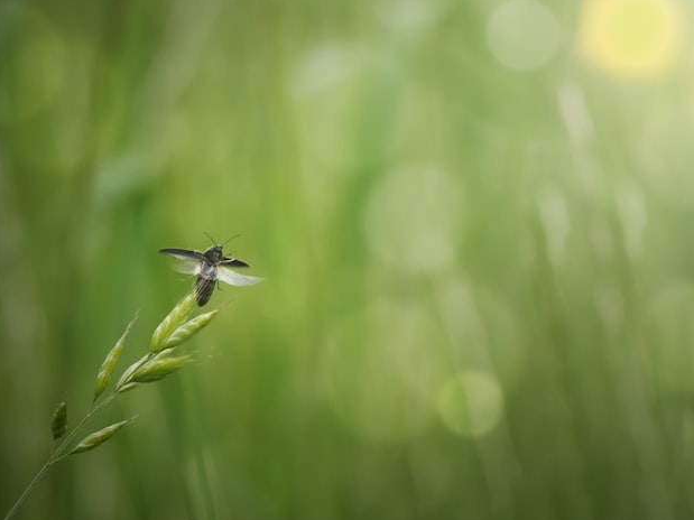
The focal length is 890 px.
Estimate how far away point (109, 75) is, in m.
0.229
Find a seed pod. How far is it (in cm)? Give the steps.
Pixel: (110, 362)
Endpoints: (94, 398), (133, 316)
Span in the image = sqrt((133 - 94)^2 + (398 - 316)^2) = 91 px
True span ≈ 1.4 cm
Depth = focal length * true span / span in the image = 890 * 1.4 / 91 = 13.7 cm
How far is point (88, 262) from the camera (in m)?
0.222
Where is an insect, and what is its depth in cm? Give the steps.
Pixel: (210, 269)
Endpoints: (159, 251), (260, 280)
Span in the image = sqrt((260 - 159)^2 + (280 - 251)^2) = 105 px
True span ≈ 1.8 cm
Depth = focal length * true span / span in the image = 890 * 1.8 / 105 = 15.3 cm
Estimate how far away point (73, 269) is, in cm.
21.9
